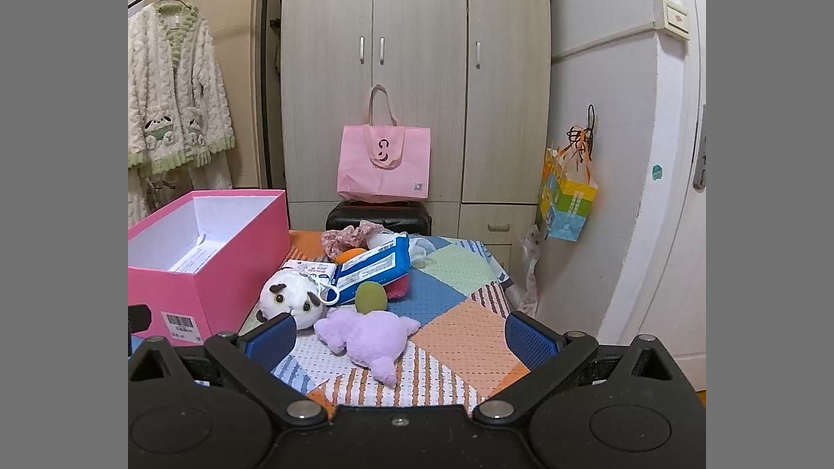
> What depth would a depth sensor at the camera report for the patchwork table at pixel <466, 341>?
36.0 cm
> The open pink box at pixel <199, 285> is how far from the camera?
26.1 cm
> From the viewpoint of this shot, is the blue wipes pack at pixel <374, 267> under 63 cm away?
yes
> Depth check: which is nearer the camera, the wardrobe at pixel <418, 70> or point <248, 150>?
the wardrobe at pixel <418, 70>
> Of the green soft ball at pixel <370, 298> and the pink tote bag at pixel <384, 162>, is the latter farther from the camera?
yes
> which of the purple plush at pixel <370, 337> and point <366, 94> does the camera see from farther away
point <366, 94>
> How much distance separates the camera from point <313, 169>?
119.8 cm
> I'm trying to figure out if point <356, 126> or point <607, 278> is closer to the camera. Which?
point <607, 278>
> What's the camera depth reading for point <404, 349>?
34.4 cm
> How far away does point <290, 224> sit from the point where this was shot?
128.7 cm
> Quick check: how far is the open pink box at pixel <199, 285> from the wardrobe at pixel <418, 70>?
107.1 cm
